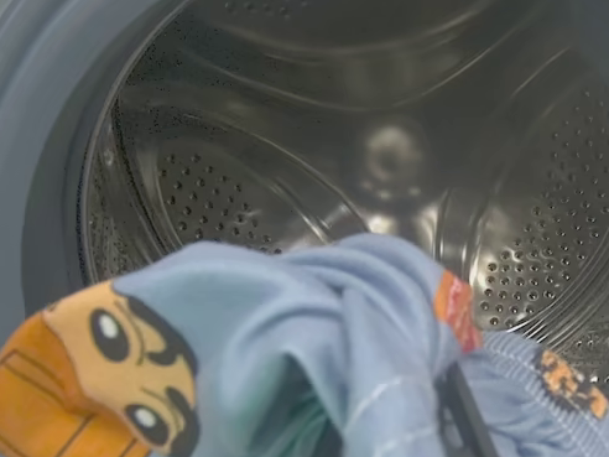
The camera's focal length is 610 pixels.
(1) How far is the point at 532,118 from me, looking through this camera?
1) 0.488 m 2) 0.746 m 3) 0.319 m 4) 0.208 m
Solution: 1
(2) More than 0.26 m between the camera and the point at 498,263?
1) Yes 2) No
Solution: 1
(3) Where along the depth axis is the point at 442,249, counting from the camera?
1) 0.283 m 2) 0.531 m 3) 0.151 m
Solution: 2
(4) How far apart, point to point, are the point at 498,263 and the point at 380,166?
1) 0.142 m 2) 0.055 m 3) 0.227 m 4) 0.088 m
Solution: 1
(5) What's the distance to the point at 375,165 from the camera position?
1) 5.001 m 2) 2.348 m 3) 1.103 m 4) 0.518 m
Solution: 4
